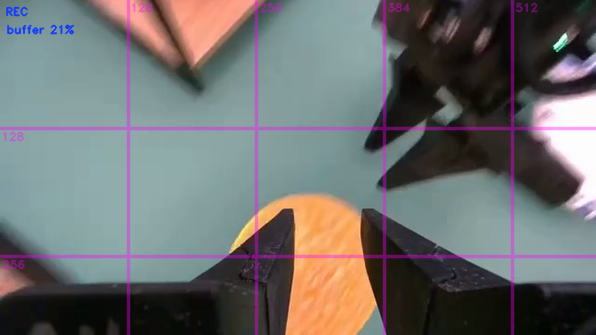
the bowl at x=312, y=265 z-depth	9.8 inches
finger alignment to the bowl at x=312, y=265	0.0 inches to the left; 4.1 inches down
